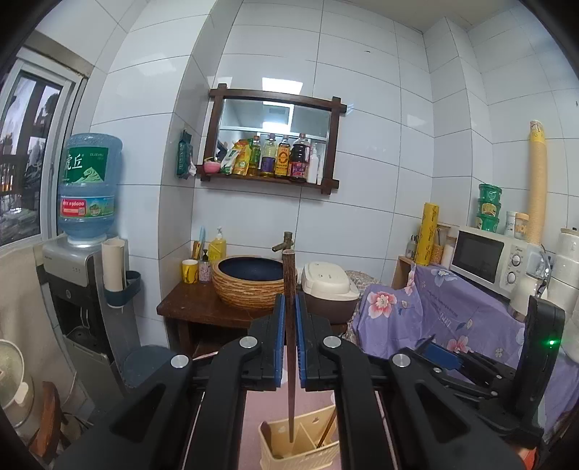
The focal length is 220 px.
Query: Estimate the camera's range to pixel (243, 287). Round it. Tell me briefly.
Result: Measured from the camera, pixel (243, 287) is 81 cm away.
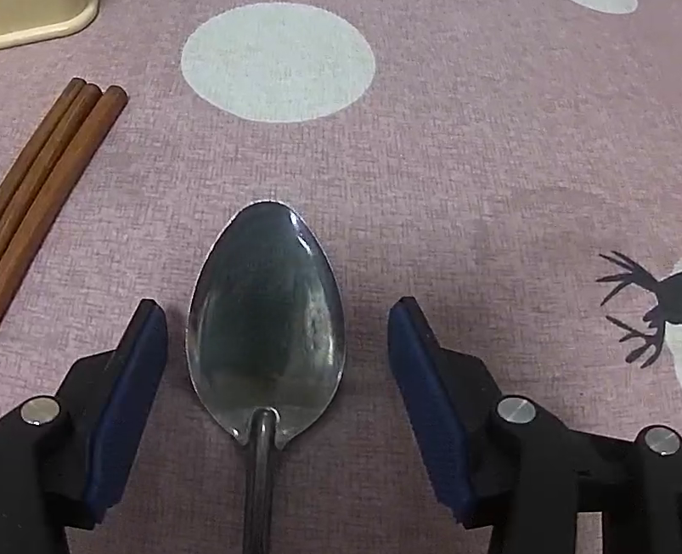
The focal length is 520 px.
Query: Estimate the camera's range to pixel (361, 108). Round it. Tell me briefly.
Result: Measured from the camera, pixel (361, 108) is 17 cm away.
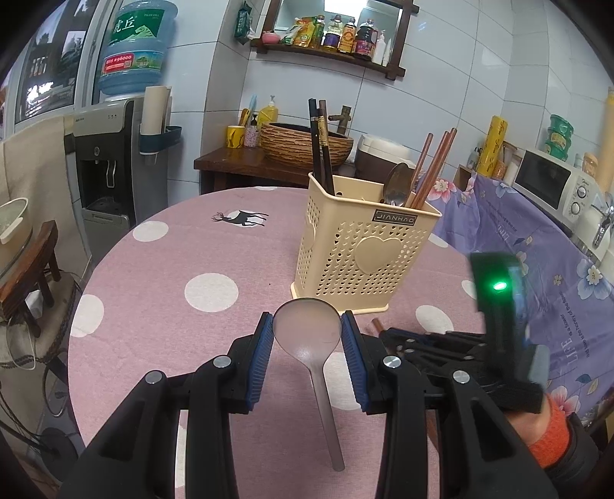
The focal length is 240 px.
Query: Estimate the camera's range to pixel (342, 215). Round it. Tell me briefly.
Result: Measured from the camera, pixel (342, 215) is 20 cm away.
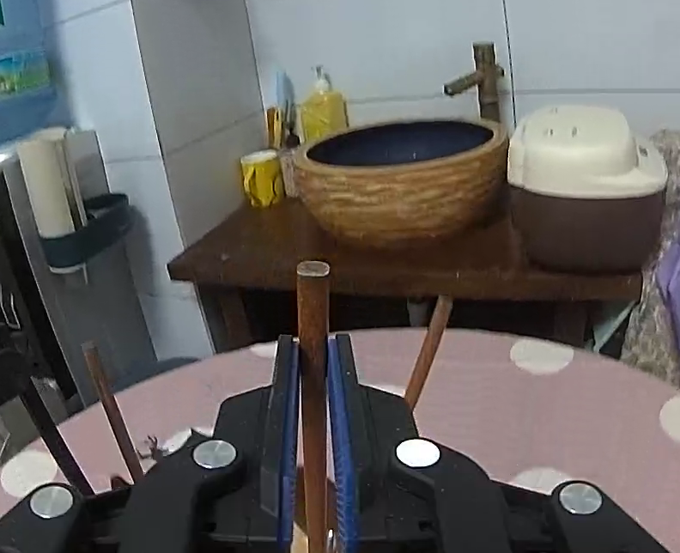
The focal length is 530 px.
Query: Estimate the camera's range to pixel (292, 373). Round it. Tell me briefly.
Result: Measured from the camera, pixel (292, 373) is 11 cm away.
